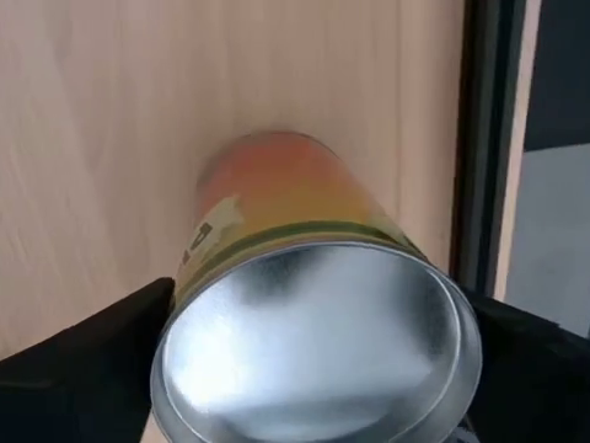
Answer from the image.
Looking at this frame, how far are the fingertips from the orange-labelled can located at (314, 302)?
=> approximately 2.5 cm
